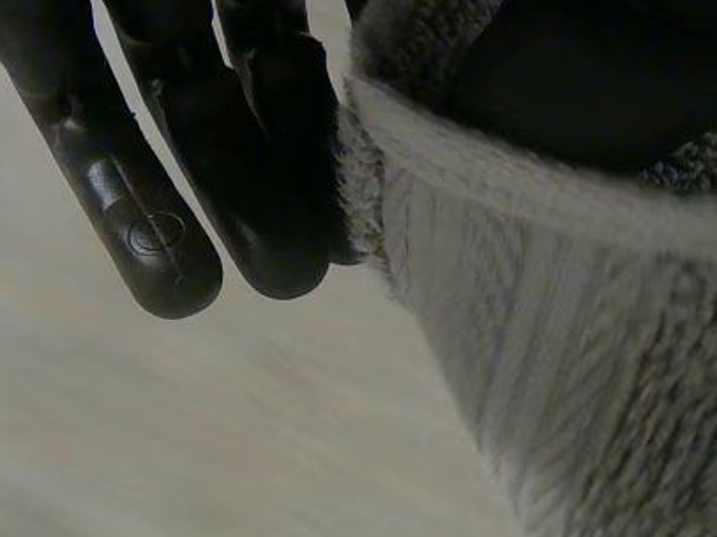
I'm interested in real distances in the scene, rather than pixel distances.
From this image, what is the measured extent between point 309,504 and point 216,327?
15.4 centimetres

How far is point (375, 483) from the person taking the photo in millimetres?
534

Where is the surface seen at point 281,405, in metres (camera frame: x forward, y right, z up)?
(0.530, -0.059, -0.106)

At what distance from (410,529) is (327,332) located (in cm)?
16.8

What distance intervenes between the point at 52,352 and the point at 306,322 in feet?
0.625

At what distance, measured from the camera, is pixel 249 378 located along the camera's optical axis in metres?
0.528

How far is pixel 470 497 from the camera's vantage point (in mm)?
543

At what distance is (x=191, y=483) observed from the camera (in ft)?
1.693

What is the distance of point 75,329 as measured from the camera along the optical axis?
51.4cm

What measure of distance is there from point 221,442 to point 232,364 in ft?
0.196

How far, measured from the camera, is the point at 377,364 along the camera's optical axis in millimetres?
542

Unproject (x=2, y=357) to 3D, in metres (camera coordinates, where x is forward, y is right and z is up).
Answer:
(0.506, -0.262, -0.066)

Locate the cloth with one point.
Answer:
(712,442)

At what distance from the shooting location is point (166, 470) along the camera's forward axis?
1.687 ft

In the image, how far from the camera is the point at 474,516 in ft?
1.776
